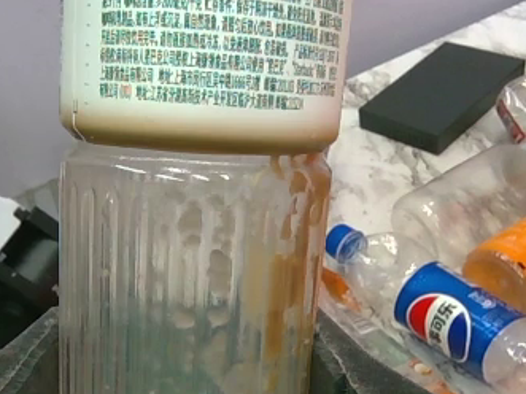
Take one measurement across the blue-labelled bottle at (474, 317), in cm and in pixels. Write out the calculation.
True size ≈ 5.2 cm
Edge pixels: (450, 358), (489, 292)
Size in the image = √((489 − 450)² + (358 − 292)²) = 77 px
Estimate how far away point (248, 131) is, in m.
0.10
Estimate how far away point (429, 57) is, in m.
0.71
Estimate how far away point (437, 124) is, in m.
0.62
